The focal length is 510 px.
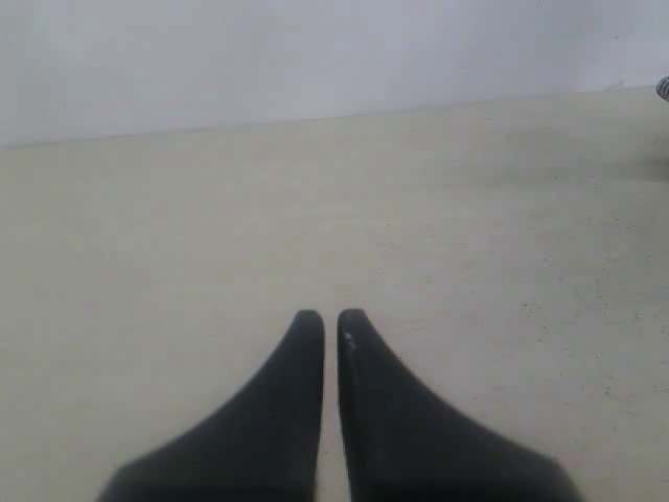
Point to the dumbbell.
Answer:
(664, 88)

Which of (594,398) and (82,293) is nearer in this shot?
(594,398)

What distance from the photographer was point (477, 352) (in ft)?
1.033

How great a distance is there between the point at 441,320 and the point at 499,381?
0.178 feet

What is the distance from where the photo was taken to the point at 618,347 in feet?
1.036

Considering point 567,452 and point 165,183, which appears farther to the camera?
point 165,183

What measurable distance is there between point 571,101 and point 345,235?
34.8cm

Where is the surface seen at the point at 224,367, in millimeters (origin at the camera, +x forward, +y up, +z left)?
(318, -86, 67)

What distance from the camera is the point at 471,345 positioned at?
0.320m

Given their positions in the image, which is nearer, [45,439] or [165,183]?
[45,439]

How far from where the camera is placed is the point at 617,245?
386 mm

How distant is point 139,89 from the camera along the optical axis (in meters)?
0.575

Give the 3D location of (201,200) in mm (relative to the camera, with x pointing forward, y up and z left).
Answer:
(473, 25, 121)

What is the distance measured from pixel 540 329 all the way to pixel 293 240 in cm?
19.4

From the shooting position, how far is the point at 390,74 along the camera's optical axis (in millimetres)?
581

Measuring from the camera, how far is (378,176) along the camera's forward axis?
0.490m

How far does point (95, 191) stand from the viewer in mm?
498

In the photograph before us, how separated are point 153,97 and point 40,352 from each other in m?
0.333
